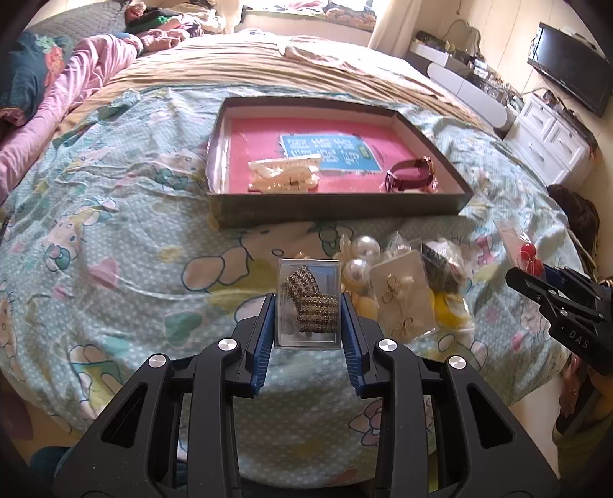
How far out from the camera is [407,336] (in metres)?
0.147

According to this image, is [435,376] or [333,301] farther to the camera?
[333,301]

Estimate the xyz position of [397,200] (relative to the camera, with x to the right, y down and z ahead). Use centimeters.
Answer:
(8.9, -4.3, 21.4)

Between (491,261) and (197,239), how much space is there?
32.2 cm

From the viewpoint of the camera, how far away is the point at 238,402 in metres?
0.122

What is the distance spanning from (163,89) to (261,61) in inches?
14.21

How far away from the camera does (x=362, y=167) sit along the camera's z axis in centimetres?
28.2

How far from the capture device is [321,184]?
24.8cm

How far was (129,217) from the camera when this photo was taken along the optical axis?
0.182 m

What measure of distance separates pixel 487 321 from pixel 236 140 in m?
0.363

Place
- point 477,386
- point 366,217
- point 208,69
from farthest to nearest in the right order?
point 208,69, point 366,217, point 477,386

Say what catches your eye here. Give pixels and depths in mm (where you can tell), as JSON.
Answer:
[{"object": "tan blanket", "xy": [268, 65], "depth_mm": 555}, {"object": "small clear plastic case", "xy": [308, 305]}, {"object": "bed", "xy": [115, 215], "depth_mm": 180}, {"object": "cream hair clip", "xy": [286, 174], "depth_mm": 207}, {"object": "tray", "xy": [429, 148], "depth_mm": 309}, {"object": "dark red strap watch", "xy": [412, 176]}]

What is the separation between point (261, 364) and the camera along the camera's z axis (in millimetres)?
79

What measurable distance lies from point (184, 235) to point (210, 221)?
28 millimetres

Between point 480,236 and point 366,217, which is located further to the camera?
point 480,236

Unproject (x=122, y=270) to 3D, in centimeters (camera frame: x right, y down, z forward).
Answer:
(-15.1, 2.1, 15.0)

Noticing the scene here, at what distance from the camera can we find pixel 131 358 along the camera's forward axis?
0.115 meters

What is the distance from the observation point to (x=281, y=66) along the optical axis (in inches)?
22.33
